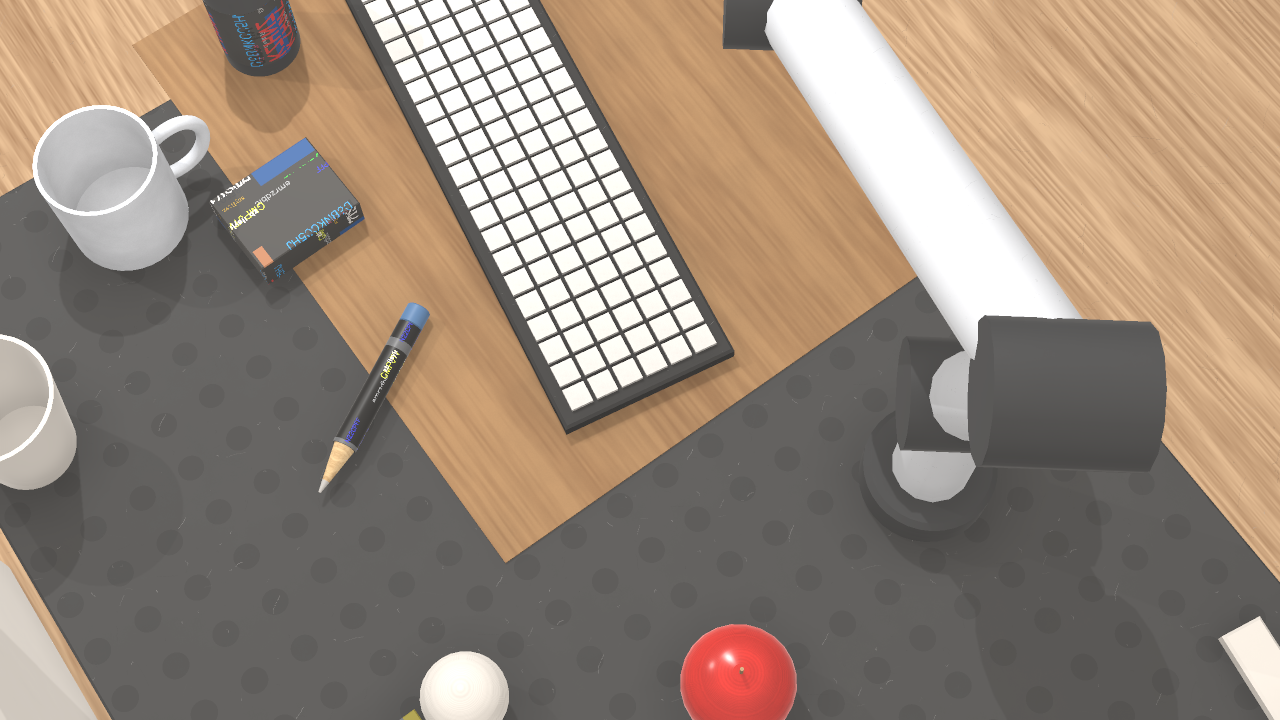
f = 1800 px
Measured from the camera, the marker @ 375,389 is 123 centimeters away.
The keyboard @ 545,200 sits 128 centimeters from the camera.
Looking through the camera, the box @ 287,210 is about 127 centimeters away.
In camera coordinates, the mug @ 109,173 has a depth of 131 centimeters.
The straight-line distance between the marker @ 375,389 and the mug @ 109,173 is 27 centimeters.
